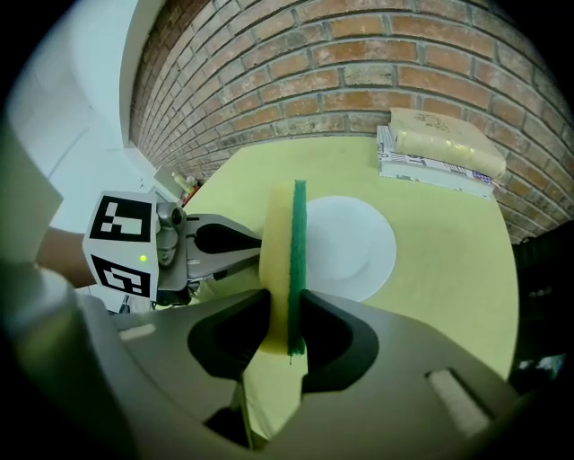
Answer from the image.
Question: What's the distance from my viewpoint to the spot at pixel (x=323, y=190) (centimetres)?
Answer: Estimated at 23.6 cm.

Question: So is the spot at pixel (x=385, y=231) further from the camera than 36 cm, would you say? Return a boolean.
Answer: false

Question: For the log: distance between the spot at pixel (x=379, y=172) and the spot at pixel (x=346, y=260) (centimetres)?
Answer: Approximately 18.0 cm.

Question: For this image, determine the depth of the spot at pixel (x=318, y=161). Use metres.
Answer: That's 0.292 m.

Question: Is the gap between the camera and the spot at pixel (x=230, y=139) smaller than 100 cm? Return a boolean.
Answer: true

